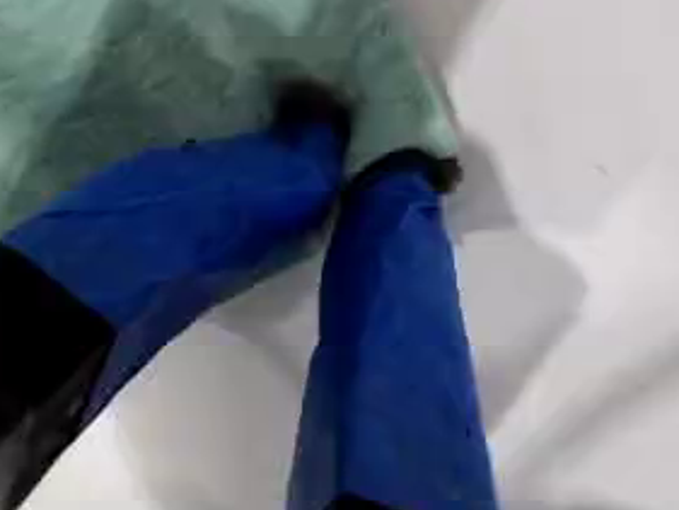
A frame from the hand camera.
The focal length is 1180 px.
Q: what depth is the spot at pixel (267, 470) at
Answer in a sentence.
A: Measured from the camera, the spot at pixel (267, 470) is 24.1 cm away.
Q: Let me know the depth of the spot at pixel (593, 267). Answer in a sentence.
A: In camera coordinates, the spot at pixel (593, 267) has a depth of 19.9 cm.
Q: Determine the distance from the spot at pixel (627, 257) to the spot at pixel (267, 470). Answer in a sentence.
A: The spot at pixel (627, 257) and the spot at pixel (267, 470) sit about 8.8 cm from each other.
